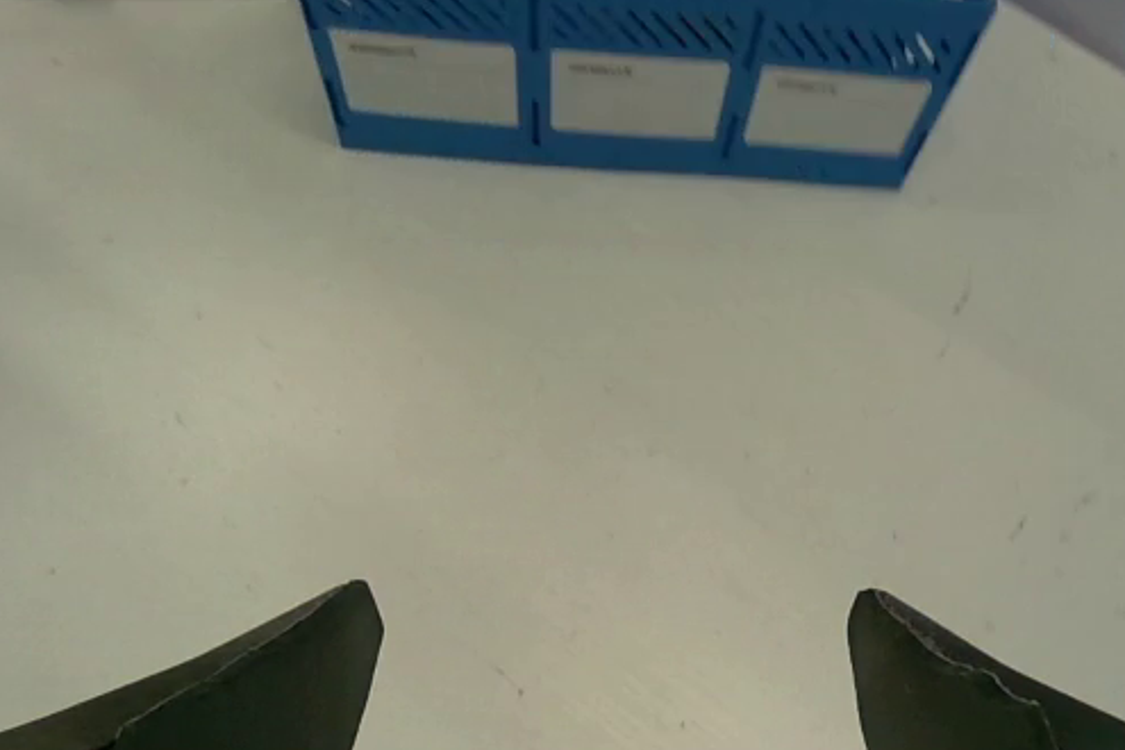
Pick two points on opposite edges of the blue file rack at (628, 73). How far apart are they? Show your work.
Actual size: about 31.5 cm
Edge pixels: (319, 67), (962, 67)
Size in the image = 962 - 319 = 643 px
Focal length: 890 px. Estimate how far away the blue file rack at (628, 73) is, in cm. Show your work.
Distance = focal length * actual size / size in the image = 890 * 31.5 / 643 = 43.6 cm
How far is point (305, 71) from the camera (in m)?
0.503
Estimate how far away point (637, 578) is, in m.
0.416
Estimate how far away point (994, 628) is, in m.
0.425
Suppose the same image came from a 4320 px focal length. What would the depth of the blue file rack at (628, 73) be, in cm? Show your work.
Distance = focal length * actual size / size in the image = 4320 * 31.5 / 643 = 211.6 cm
